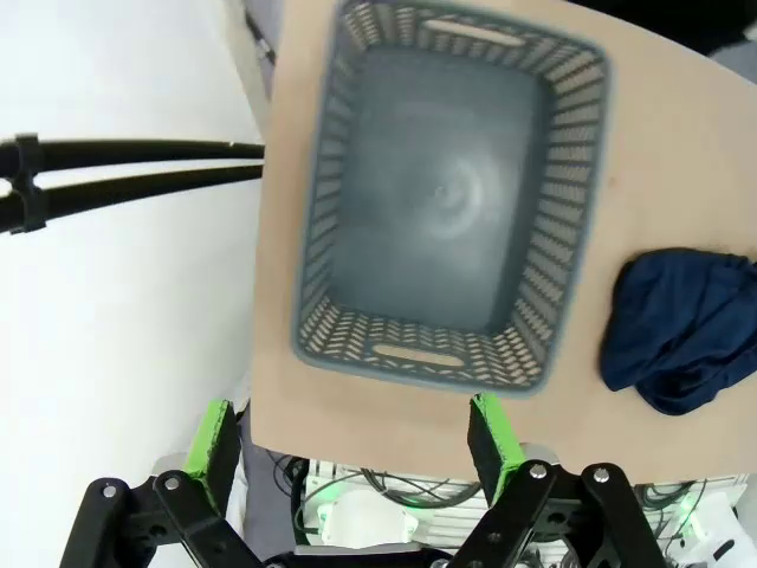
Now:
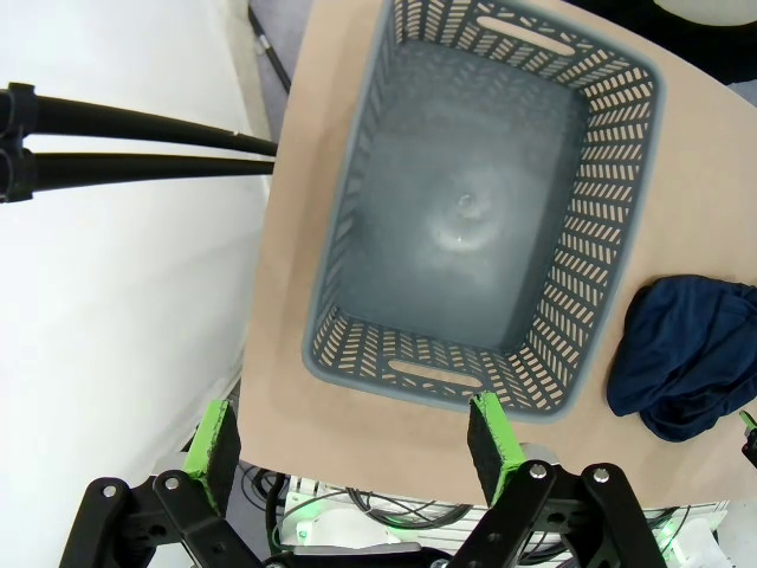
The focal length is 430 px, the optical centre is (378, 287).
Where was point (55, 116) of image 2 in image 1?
[57, 156]
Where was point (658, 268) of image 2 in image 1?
[641, 242]
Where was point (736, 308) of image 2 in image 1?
[727, 279]
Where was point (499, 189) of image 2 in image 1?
[473, 178]
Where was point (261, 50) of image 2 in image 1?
[262, 54]
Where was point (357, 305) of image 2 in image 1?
[349, 295]
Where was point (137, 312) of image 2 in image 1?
[158, 315]
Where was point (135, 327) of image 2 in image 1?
[156, 329]
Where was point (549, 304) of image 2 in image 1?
[527, 285]
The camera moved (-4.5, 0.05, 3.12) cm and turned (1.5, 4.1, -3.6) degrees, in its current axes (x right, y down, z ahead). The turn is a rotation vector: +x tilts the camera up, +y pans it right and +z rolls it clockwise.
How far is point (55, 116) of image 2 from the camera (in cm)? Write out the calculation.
Same point in image 1: (57, 156)
Lens distortion: too large to triangulate
Estimated depth ≈ 18.8 cm
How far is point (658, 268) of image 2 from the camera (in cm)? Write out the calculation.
Same point in image 1: (641, 242)
Lens distortion: too large to triangulate
Estimated depth ≈ 41.8 cm
